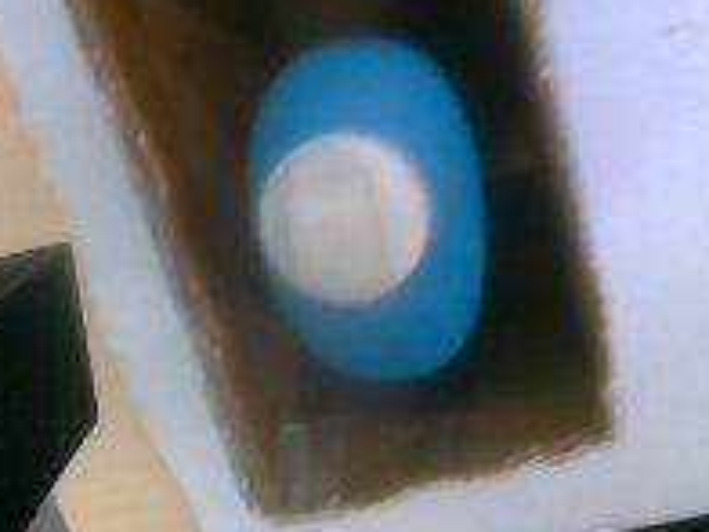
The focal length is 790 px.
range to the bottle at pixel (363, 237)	14.6 cm
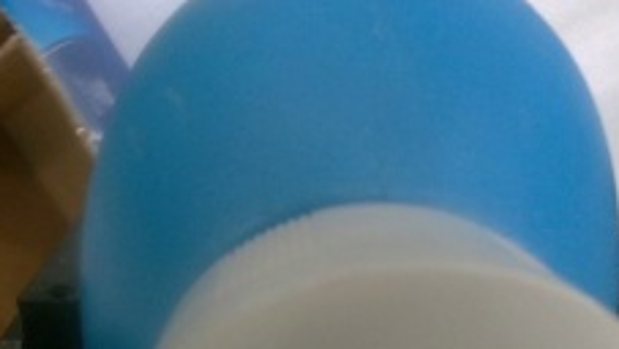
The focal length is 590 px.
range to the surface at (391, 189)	7.9 cm
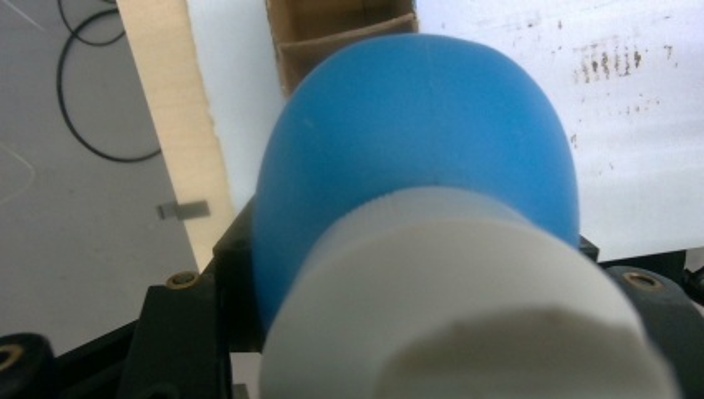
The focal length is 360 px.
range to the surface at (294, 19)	36.5 cm
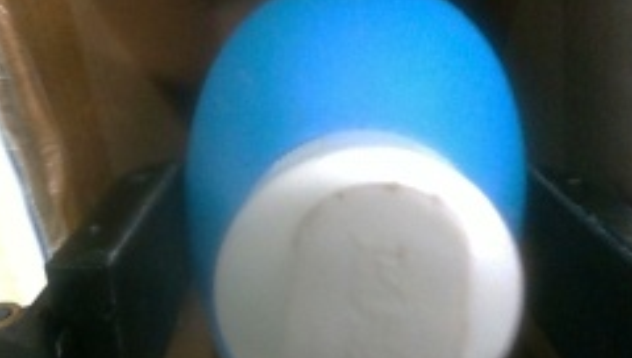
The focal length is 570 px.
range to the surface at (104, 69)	11.7 cm
